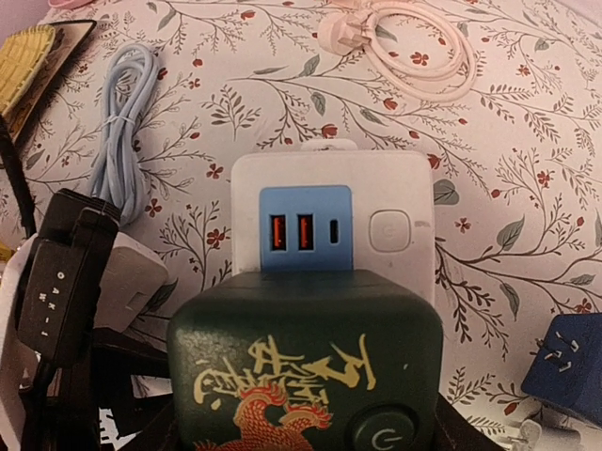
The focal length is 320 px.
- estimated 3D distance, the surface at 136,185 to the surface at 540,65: 378 millimeters
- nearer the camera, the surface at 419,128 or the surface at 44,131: The surface at 419,128
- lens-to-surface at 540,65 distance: 227 millimeters
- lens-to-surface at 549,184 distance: 198 millimeters
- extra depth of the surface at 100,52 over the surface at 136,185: 71 millimeters
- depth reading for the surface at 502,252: 190 millimeters
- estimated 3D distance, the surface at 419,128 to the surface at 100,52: 354 millimeters
